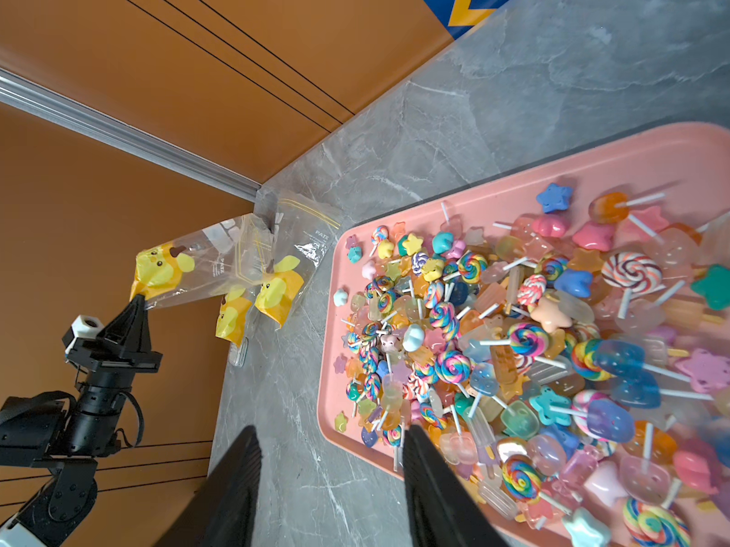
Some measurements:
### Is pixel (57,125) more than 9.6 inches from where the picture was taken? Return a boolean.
True

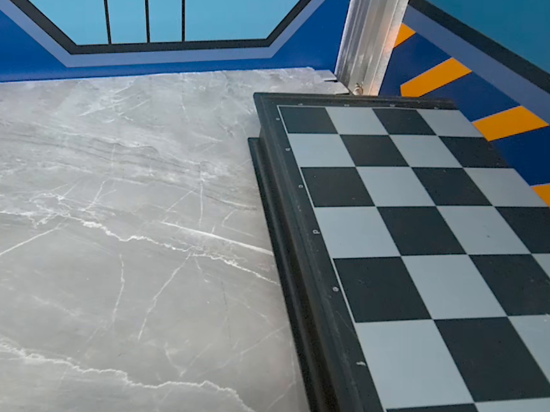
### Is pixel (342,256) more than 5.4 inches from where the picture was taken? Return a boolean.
True

